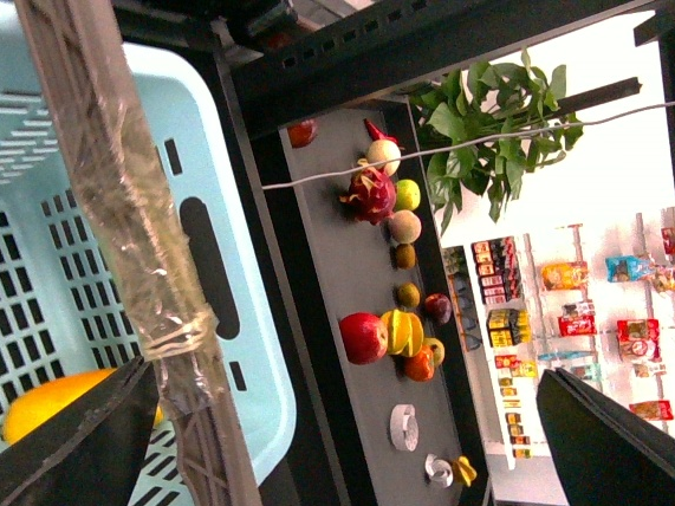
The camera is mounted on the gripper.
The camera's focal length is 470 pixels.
Input: How far to go forward till I'm level with the basket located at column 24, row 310?
Output: 24.5 centimetres ahead.
Input: Left of the end effector or right of it, where's the basket?
Output: Hmm, left.
